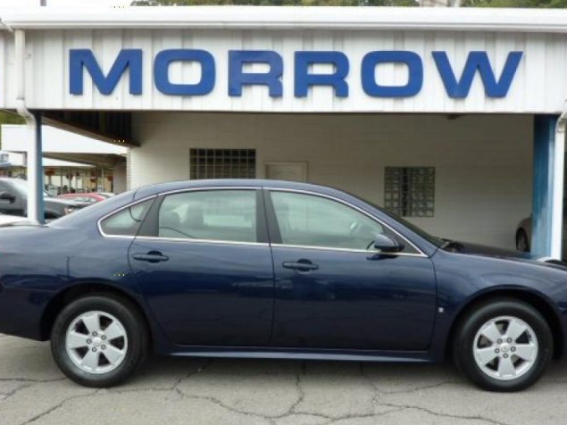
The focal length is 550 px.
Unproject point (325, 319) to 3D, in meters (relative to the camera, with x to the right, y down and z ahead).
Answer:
(0.31, 0.78, 4.01)

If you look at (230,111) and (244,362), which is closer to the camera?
(244,362)

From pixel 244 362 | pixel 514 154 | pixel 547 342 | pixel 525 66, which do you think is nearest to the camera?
pixel 547 342

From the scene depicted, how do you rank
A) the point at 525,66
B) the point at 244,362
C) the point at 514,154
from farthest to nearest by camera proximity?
the point at 514,154 > the point at 525,66 > the point at 244,362

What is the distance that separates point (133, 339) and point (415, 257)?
217 centimetres

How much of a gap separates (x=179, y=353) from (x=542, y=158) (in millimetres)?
6331

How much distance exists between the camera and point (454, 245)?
452 cm

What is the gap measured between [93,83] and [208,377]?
15.8 ft

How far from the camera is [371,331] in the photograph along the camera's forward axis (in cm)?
403

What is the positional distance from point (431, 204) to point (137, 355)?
9.05 meters

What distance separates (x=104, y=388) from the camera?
13.5 ft

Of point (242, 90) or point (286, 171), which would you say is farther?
point (286, 171)

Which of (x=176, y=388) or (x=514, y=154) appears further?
(x=514, y=154)

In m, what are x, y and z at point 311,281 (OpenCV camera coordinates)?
(0.20, 0.50, 4.00)

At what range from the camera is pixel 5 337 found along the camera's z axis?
5575mm

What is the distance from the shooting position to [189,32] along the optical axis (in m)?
7.53

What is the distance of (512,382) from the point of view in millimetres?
4036

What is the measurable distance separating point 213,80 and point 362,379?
15.5 ft

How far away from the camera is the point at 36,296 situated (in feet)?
13.4

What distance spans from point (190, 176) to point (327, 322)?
28.6ft

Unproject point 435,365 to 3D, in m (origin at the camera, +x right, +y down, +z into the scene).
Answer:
(1.31, 1.32, 4.69)

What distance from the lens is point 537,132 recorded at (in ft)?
27.6

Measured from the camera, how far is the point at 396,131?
39.3 feet
